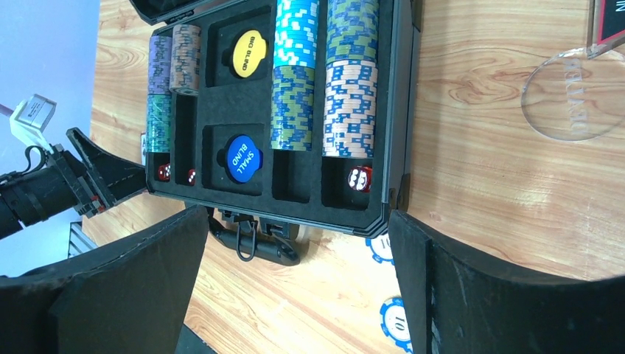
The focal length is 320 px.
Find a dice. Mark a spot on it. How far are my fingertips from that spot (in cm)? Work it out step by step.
Where the fingertips would meet: pixel (296, 213), depth ≈ 14.9 cm
Dice: pixel (359, 180), depth ≈ 23.9 cm
Forward = object depth - fingertip depth = 23.9 - 14.9 = 9.0 cm
Right of the fingertips ≈ 4.4 cm
Down from the fingertips ≈ -1.4 cm
Distance = √(forward² + right² + down²) = √(9.0² + 4.4² + (-1.4)²) = 10.1 cm
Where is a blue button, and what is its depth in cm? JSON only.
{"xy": [244, 158], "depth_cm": 32.5}
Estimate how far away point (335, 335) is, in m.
0.307
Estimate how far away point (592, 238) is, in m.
0.196
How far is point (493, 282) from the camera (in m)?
0.063
